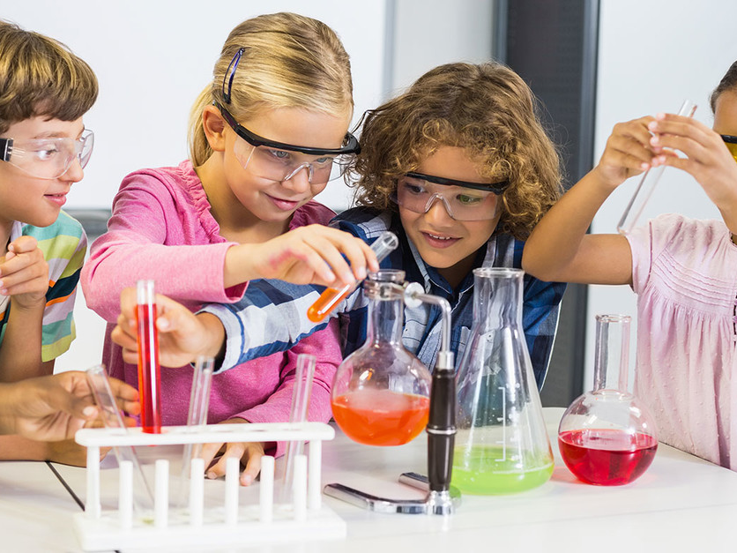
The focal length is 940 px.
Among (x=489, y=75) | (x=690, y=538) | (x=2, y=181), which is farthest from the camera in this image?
(x=489, y=75)

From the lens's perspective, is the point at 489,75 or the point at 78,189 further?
the point at 78,189

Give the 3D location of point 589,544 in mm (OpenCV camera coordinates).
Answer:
(251, 305, 1076)

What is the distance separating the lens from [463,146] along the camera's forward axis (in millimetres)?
1584

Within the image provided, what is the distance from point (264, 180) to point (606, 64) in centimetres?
228

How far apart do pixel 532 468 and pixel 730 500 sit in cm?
28

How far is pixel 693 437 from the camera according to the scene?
1621mm

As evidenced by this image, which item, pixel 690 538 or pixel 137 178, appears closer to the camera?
pixel 690 538

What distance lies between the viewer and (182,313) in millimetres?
1133

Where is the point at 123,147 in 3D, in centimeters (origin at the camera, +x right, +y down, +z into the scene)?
(-88, -46, 339)

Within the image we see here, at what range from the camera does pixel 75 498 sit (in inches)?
46.4

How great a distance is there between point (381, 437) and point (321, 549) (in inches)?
7.0

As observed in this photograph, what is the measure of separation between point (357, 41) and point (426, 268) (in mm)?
2249

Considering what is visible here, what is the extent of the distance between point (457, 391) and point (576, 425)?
0.18 meters

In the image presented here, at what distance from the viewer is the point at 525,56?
3.83m

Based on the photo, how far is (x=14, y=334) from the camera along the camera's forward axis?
152 centimetres

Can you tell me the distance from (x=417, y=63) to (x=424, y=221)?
2436 mm

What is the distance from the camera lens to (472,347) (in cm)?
126

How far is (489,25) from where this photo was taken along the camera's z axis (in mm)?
3994

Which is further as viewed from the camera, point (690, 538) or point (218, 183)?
point (218, 183)

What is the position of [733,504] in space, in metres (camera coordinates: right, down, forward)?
(0.48, 0.30, 1.25)

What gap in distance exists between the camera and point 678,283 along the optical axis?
5.52 feet

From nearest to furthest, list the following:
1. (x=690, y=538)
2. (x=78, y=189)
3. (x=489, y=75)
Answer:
(x=690, y=538)
(x=489, y=75)
(x=78, y=189)
